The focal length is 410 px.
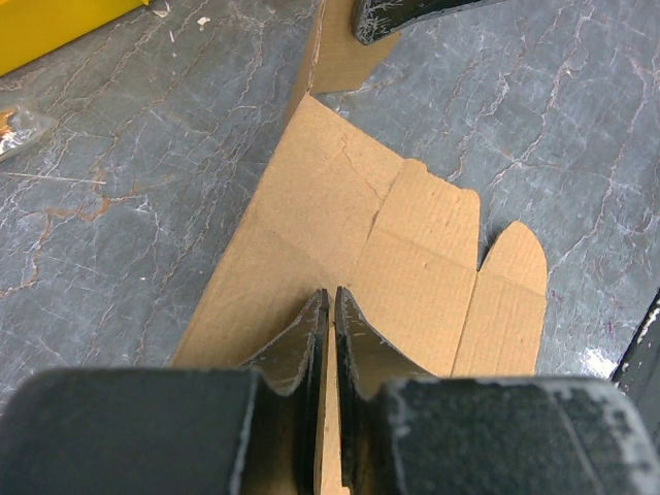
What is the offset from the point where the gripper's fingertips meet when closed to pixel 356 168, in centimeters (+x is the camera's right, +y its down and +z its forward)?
(1.0, -5.2, 1.4)

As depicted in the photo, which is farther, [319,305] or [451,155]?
[451,155]

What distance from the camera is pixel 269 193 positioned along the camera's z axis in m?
0.15

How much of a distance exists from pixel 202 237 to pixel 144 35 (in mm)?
132

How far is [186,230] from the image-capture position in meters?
0.22

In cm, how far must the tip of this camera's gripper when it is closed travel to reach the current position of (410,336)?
10.1

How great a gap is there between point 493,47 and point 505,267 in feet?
0.57

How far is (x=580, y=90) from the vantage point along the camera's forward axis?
31.7 cm

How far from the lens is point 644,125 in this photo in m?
0.33

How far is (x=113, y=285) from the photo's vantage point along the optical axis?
20.7 cm

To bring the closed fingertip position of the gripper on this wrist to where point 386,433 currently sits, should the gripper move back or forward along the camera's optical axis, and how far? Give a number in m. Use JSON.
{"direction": "back", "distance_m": 0.116}

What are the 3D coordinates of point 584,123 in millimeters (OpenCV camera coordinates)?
(192, -97, 310)

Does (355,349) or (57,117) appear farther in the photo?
(57,117)

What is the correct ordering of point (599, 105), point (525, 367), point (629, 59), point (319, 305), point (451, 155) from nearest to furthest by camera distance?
point (319, 305)
point (525, 367)
point (451, 155)
point (599, 105)
point (629, 59)

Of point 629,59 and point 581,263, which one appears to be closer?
point 581,263

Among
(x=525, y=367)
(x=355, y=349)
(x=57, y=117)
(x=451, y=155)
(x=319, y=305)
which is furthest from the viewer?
(x=451, y=155)

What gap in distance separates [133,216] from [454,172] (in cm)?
19.9

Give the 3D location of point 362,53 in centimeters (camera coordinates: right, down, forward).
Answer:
(1.5, -11.1, 23.0)

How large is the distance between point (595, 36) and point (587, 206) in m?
0.16

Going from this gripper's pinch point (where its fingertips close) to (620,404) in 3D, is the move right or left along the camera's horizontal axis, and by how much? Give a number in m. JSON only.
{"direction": "right", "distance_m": 0.026}

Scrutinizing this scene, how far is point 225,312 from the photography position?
0.13 m

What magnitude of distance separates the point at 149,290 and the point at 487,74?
0.899 ft

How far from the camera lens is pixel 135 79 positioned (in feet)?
0.77

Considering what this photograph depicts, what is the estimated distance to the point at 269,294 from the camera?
0.14 metres

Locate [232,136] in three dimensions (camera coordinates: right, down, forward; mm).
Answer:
(-62, -67, 241)

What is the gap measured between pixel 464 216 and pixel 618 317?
0.13 meters

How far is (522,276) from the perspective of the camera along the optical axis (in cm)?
26.2
